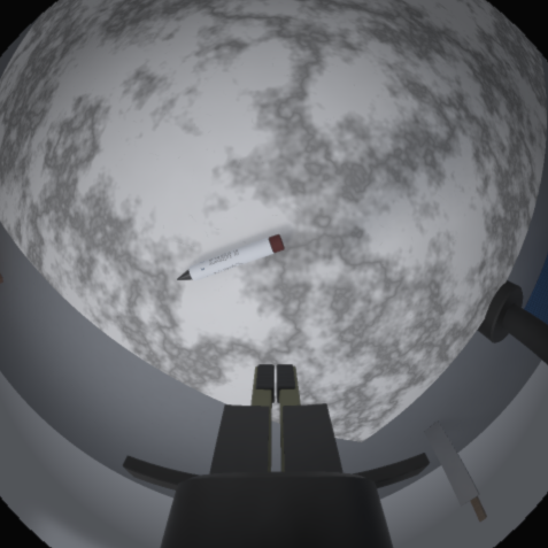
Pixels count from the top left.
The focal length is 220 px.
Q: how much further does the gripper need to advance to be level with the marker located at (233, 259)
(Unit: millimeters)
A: 58 millimeters.
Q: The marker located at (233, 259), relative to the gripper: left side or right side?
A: Left.
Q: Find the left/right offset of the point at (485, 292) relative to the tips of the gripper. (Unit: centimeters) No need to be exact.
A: 26 centimeters right.
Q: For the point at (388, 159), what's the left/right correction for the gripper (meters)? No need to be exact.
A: 0.09 meters right.
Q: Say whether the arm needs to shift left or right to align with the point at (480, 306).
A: Right.
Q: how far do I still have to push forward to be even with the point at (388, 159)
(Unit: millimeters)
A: 69 millimeters.
